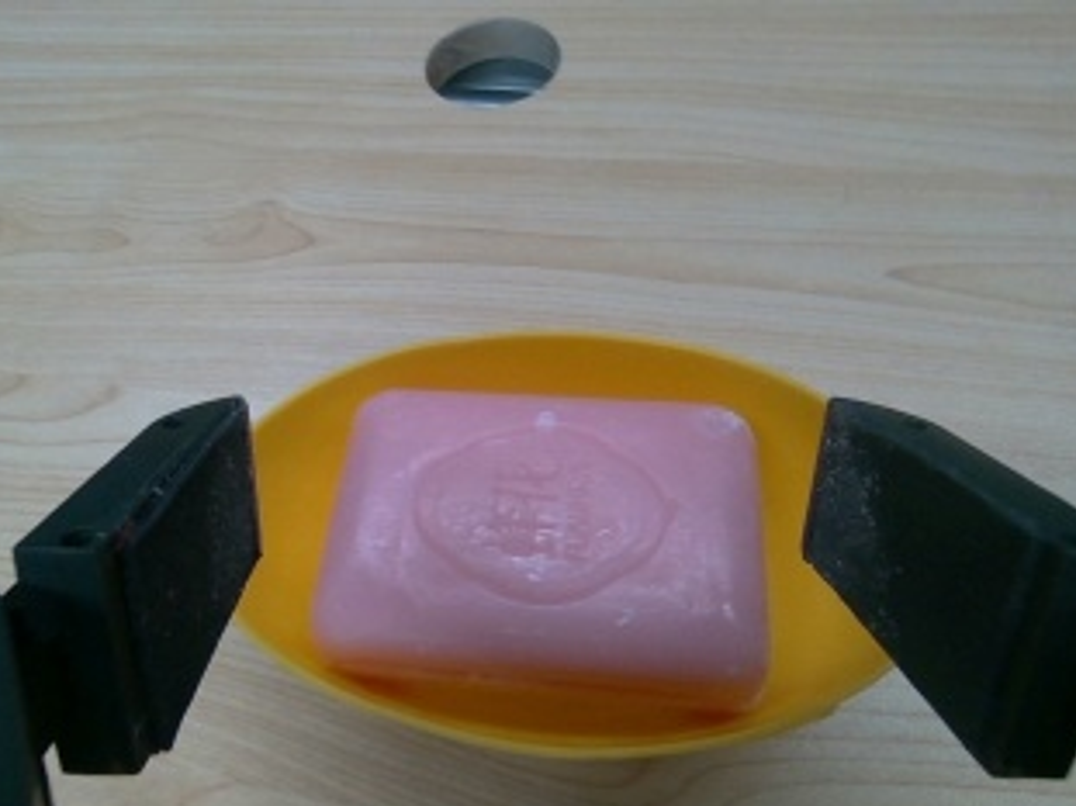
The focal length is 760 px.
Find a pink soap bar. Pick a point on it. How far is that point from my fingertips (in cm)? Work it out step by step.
Where the fingertips would meet: pixel (528, 458), depth: about 11.2 cm
Pink soap bar: pixel (544, 551), depth: about 12.7 cm
Ahead = object depth - fingertip depth = 12.7 - 11.2 = 1.5 cm
Right of the fingertips: about 0.4 cm
Down from the fingertips: about 1.7 cm
Straight-line distance = sqrt(ahead^2 + right^2 + down^2) = sqrt(1.5^2 + 0.4^2 + 1.7^2) = 2.3 cm
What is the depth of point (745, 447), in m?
0.135
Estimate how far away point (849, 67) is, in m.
0.247
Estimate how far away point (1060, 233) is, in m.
0.207
